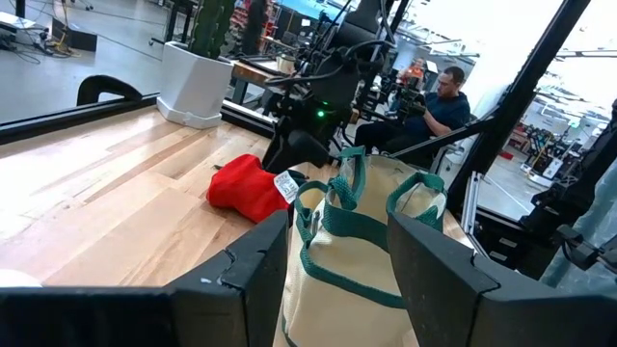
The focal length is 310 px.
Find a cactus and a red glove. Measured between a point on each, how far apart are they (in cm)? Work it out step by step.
Cactus: at (210, 33), depth ≈ 59.4 cm
Red glove: at (243, 191), depth ≈ 39.6 cm
Difference in the image plane ≈ 31.1 cm
Depth difference = 59.4 - 39.6 = 19.8 cm
Total distance = √(difference in the image plane² + depth difference²) = √(31.1² + 19.8²) = 36.9 cm
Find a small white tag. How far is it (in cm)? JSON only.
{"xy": [285, 184], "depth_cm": 39.2}
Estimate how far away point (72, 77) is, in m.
2.895
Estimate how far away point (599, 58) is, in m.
3.197
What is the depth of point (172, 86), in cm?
61.2
